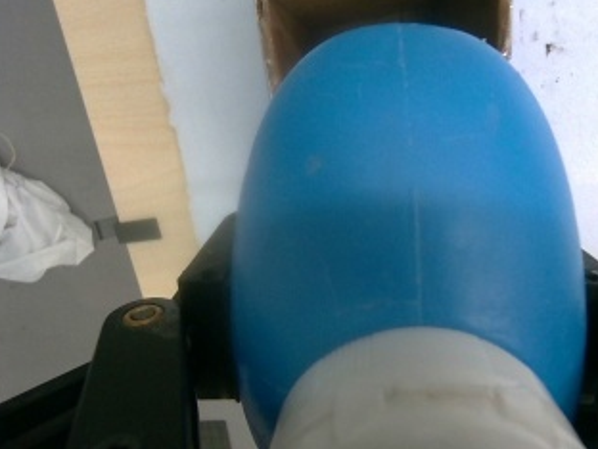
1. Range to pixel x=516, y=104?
Depth: 2.8 inches.
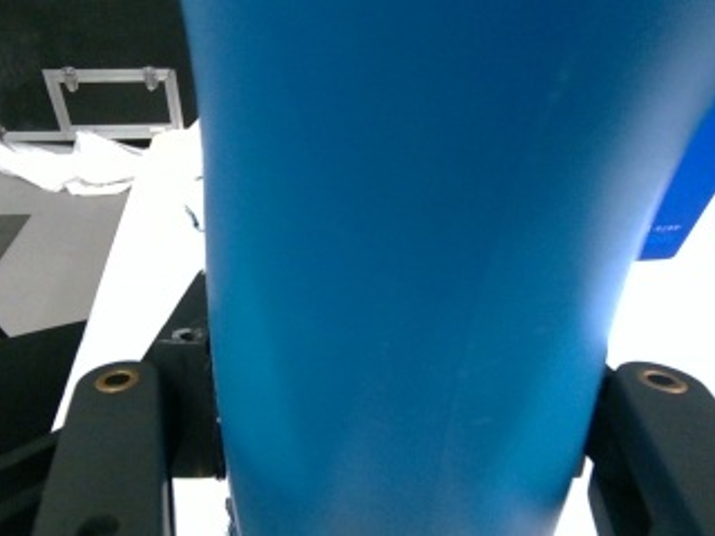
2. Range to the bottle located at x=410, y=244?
Depth: 1.9 inches.
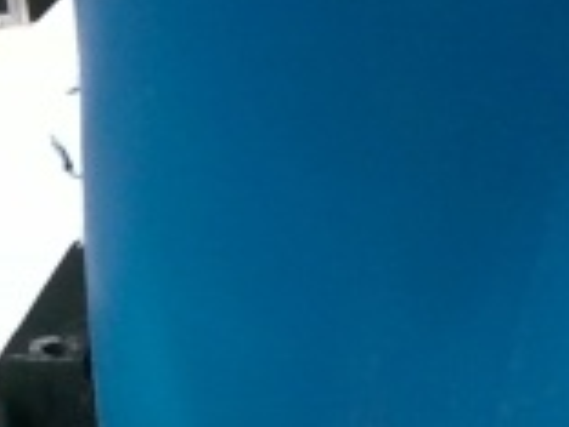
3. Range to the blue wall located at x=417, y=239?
Depth: 1.9 inches.
